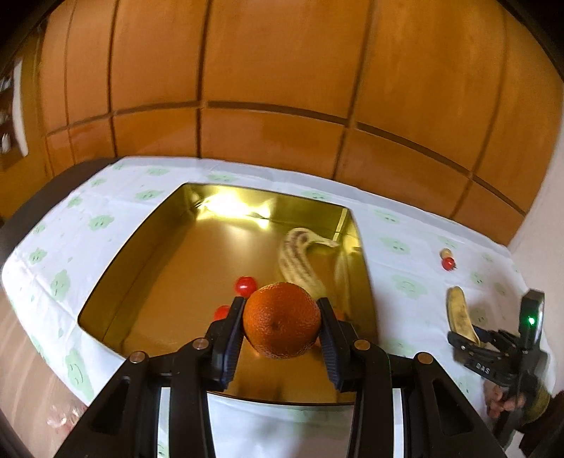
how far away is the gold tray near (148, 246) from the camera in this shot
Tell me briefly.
Maybe 10.1 inches.
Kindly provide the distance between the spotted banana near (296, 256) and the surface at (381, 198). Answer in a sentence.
I get 14.0 inches.
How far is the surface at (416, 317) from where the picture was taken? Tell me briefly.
Around 9.9 inches.
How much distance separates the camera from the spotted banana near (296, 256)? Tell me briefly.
About 10.1 inches.
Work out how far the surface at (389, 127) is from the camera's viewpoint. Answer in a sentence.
That's 16.1 inches.
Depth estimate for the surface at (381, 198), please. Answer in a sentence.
Its depth is about 19.4 inches.
